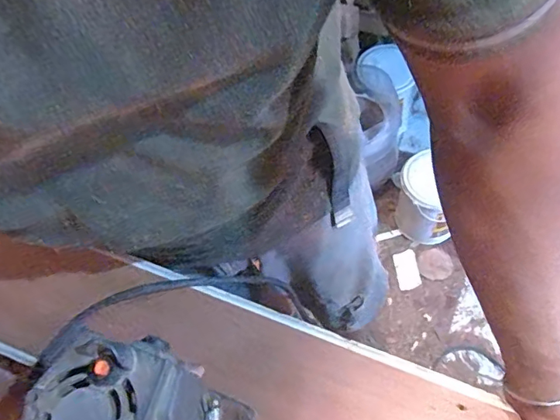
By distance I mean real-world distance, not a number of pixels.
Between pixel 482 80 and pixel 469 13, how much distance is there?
0.047 meters

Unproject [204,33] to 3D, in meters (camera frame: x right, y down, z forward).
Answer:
(-0.028, -0.072, 0.228)

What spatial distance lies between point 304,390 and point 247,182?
7.32 inches

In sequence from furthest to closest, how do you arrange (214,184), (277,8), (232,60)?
(214,184), (232,60), (277,8)

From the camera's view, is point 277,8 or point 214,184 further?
point 214,184

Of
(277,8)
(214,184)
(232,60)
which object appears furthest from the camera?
(214,184)

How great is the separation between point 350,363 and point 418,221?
0.983 m

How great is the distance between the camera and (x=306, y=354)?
0.428 metres

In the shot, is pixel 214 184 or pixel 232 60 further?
pixel 214 184

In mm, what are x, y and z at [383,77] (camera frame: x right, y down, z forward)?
(280, -331, 1278)

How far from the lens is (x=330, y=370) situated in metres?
0.417

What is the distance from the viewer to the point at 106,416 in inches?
10.46

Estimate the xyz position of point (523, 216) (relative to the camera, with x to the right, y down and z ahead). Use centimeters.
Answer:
(14.7, 0.4, 27.2)

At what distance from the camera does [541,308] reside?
0.301m

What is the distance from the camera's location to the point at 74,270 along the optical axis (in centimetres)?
51.4

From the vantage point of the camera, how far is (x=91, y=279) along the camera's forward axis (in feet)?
1.659

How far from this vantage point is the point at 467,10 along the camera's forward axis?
20.8cm

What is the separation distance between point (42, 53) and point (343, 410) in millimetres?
327

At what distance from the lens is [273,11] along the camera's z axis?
22.5 cm

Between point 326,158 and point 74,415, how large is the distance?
31.5cm

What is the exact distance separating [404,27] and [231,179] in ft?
0.573

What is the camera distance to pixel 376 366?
1.341 ft
